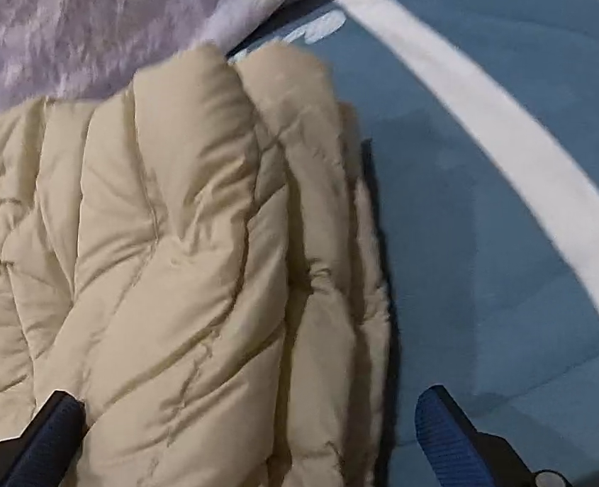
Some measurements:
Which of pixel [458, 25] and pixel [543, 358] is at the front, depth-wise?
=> Pixel [543, 358].
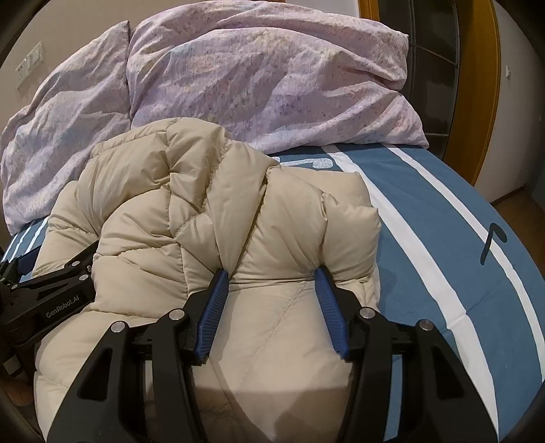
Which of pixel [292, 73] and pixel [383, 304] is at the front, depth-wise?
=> Pixel [383, 304].
